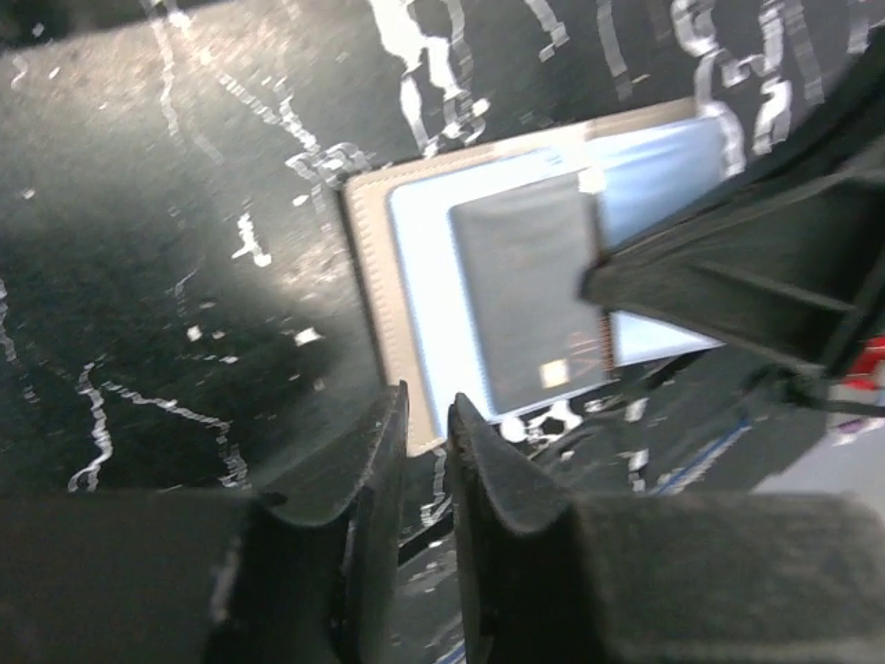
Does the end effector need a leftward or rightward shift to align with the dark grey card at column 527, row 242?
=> right
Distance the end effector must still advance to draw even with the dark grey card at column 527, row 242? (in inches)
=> 2.6
